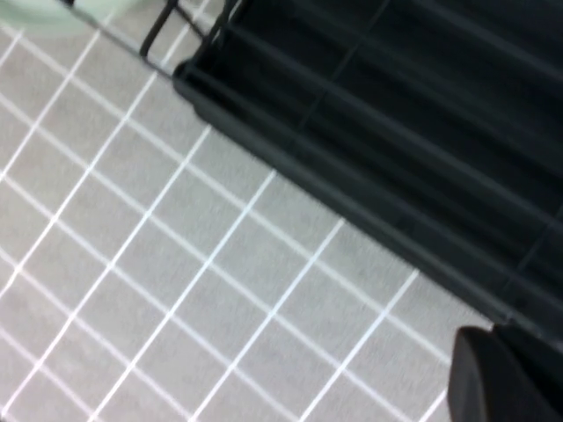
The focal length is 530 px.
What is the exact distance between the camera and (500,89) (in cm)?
27.1

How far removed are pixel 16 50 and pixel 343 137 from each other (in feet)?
0.732

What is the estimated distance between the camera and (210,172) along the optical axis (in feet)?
1.047

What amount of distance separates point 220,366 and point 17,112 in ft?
0.687

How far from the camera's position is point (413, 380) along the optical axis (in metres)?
0.291

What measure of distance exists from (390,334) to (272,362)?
0.069 metres

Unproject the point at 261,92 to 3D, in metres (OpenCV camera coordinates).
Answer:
(-0.010, -0.072, 0.295)

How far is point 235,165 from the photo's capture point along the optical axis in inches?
12.45

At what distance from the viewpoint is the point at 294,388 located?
30.4 centimetres

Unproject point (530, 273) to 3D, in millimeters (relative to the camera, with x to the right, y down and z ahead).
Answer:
(122, 25, 262)

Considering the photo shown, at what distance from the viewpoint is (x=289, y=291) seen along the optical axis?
0.307 metres

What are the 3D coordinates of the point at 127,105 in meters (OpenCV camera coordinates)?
(-0.094, -0.072, 0.331)

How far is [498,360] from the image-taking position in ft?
0.321

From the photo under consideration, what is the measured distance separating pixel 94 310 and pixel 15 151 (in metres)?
0.117

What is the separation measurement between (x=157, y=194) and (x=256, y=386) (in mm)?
129

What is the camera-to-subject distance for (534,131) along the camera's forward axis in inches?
10.48

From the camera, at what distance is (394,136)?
27.9cm

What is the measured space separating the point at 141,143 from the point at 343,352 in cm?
17.4
